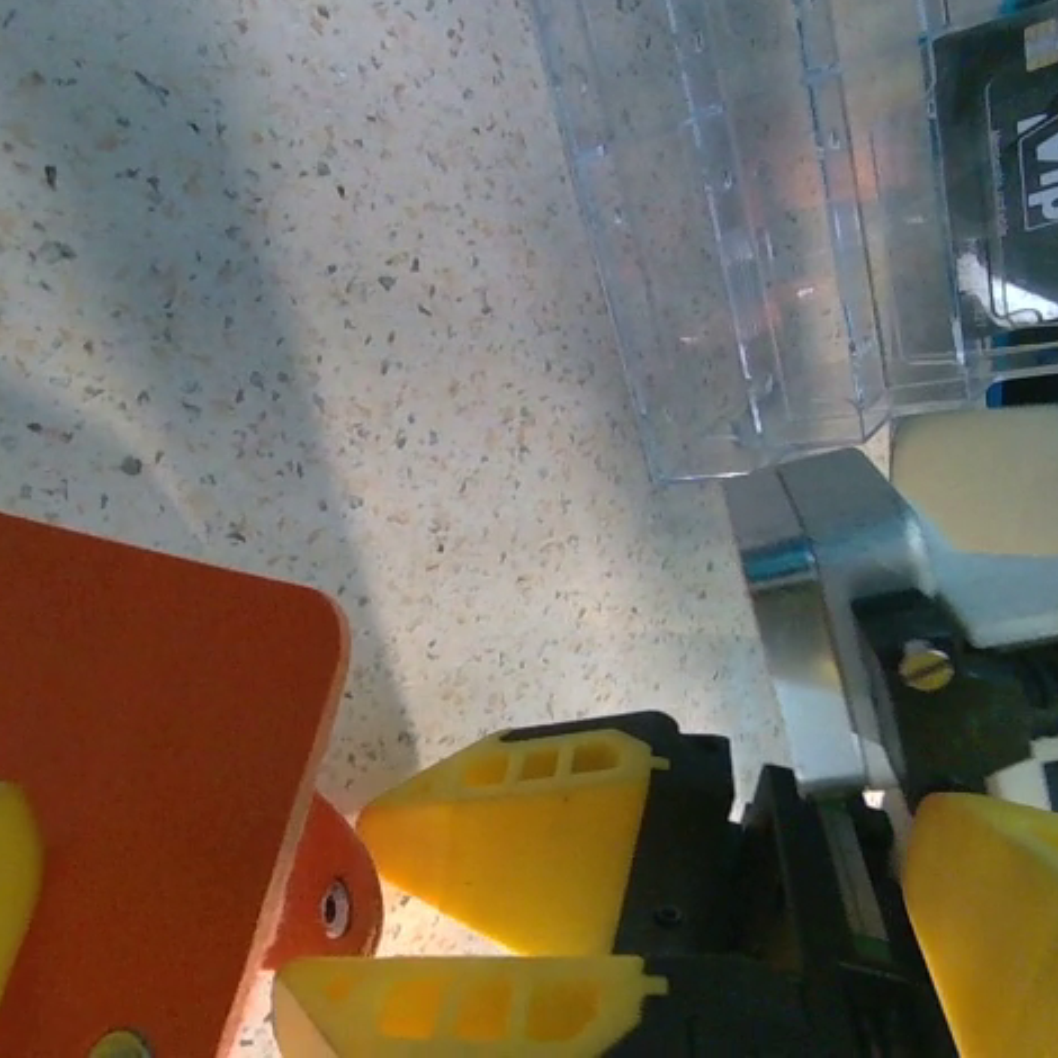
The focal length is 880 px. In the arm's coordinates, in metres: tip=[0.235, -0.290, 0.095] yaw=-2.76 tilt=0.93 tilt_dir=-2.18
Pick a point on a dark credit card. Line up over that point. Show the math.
Dark credit card: pixel (1054, 147)
Where the gripper would land: (109, 709)
Error right in the picture ≈ 0.219 m
Error up in the picture ≈ 0.133 m
Picture right, in the arm's axes = (cos(yaw), sin(yaw)) = (cos(-2.76), sin(-2.76)) = (-0.928, -0.372)
Picture up, in the arm's axes = (-sin(yaw), cos(yaw)) = (0.372, -0.928)
Move = error right · picture right + error up · picture up = 0.219 · (-0.928, -0.372) + 0.133 · (0.372, -0.928) = (-0.154, -0.205) m
Target = tip + move = (0.235, -0.290) + (-0.154, -0.205) = (0.081, -0.495) m
Length of the move = √((-0.154)² + (-0.205)²) = 0.256 m
Lined up before the move (within 0.02 m)? 0.256 ≥ 0.02, so no
